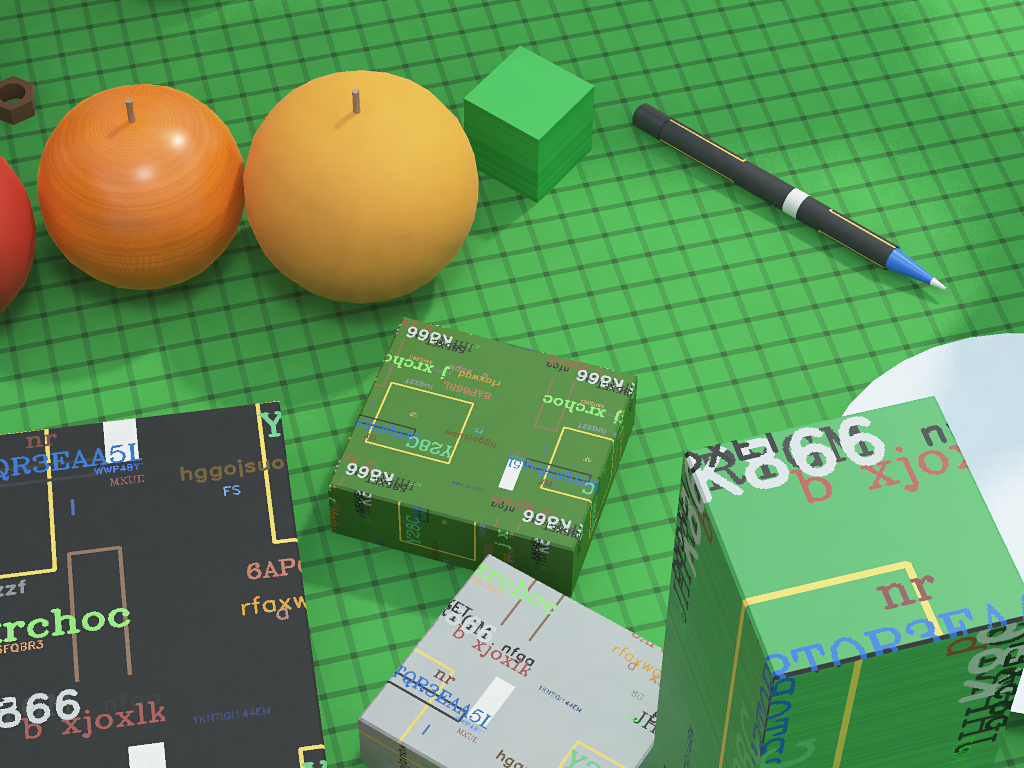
Between the box at (517, 685) and the cube at (529, 123), the lens is nearest to the box.
The distance of the surface at (172, 751) from the pen at (779, 193) is about 0.322 m.
The range from the camera to the nut at (19, 107) is 0.991 m.
